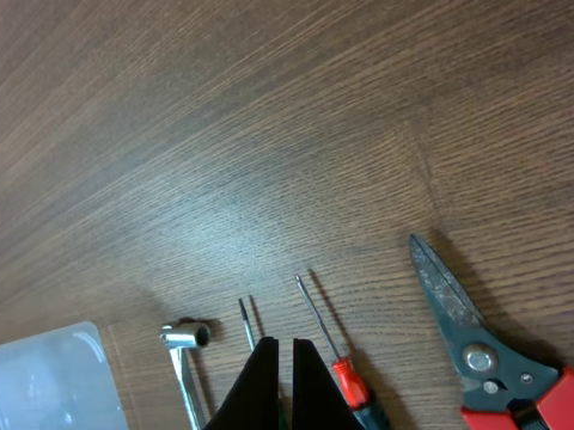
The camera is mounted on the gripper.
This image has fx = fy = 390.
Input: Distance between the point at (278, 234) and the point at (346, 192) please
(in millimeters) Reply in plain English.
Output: Roughly 48 mm in a straight line.
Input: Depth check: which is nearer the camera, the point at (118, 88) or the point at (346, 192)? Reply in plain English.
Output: the point at (346, 192)
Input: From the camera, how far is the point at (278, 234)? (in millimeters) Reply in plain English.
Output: About 223 mm.
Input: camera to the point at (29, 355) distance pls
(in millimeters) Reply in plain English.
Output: Depth: 368 mm.
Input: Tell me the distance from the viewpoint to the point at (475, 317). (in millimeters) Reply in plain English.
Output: It's roughly 166 mm from the lens.
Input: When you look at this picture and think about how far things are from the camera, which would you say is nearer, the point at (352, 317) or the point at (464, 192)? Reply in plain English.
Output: The point at (464, 192), I think.
